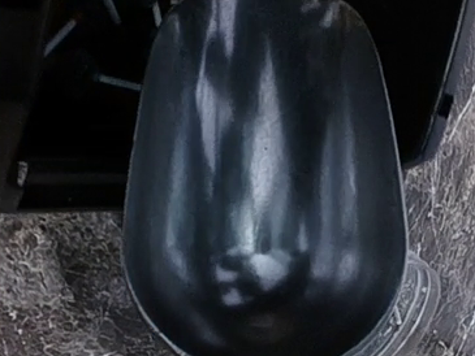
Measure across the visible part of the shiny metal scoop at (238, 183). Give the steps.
True size ~ 5.8 cm
Endpoints: (129, 183), (401, 183)
Size in the image = 401 - 129 = 272 px
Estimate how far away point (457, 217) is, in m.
0.337
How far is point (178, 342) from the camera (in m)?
0.085
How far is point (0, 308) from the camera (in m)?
0.145
